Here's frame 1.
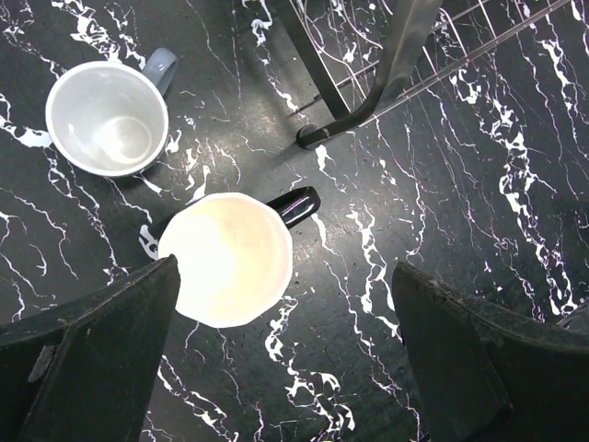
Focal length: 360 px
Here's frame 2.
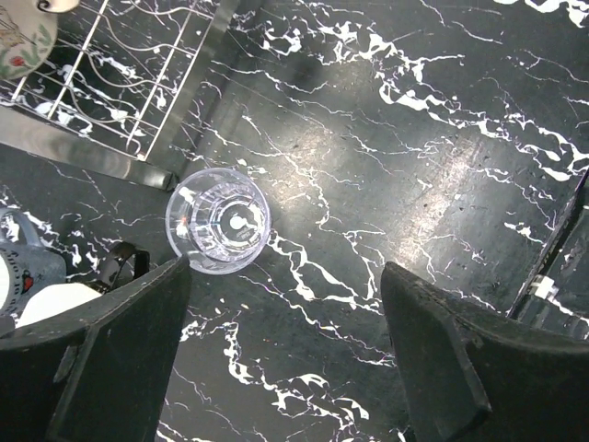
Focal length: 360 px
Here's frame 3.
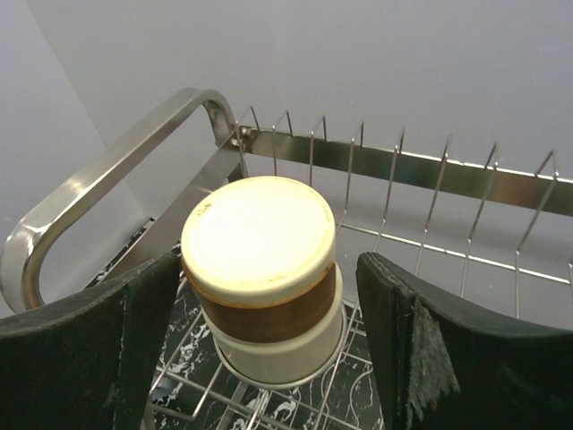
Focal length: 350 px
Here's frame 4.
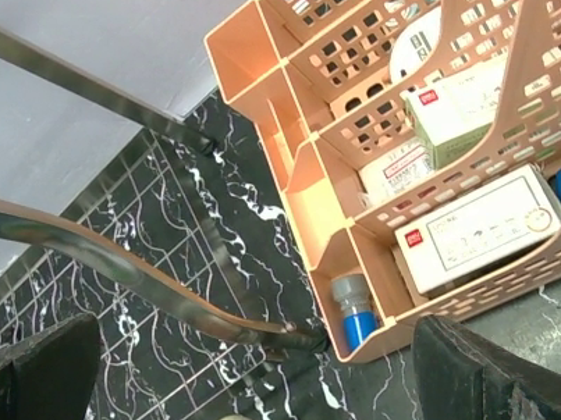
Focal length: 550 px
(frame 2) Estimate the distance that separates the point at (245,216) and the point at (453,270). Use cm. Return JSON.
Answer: {"estimate_cm": 21.4}
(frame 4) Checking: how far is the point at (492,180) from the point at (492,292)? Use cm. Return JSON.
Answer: {"estimate_cm": 8.6}
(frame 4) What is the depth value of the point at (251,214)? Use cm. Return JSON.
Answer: {"estimate_cm": 56.4}
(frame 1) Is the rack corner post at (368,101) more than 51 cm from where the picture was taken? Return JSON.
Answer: {"estimate": false}
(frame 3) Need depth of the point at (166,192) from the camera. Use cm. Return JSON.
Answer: {"estimate_cm": 66.4}
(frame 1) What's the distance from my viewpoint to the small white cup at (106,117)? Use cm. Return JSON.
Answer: {"estimate_cm": 28.1}
